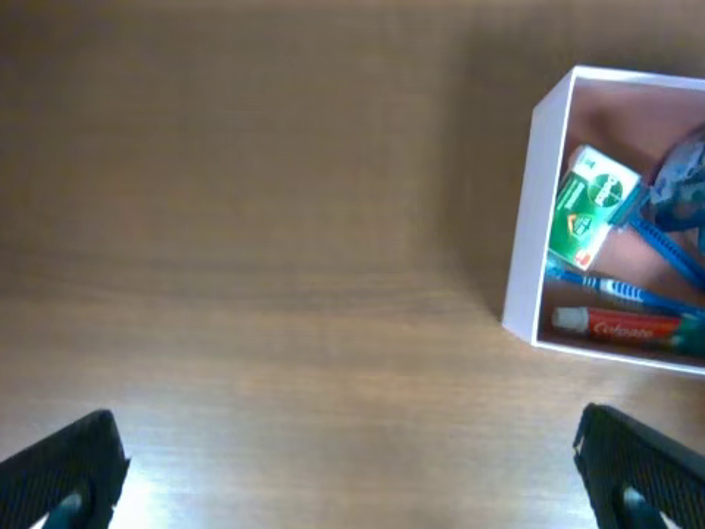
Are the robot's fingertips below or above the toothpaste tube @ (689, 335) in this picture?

In the picture, the robot's fingertips are below the toothpaste tube @ (689, 335).

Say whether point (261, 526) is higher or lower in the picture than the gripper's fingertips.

Point (261, 526) is lower in the picture.

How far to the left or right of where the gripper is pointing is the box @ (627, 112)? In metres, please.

Approximately 0.225 metres right.

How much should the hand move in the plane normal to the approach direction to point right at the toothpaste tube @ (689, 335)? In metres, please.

It's 0.273 metres right and 0.150 metres down.

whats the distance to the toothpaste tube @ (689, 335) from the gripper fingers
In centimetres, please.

About 40.2 centimetres.

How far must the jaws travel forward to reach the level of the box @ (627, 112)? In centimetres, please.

Approx. 34.1 centimetres.

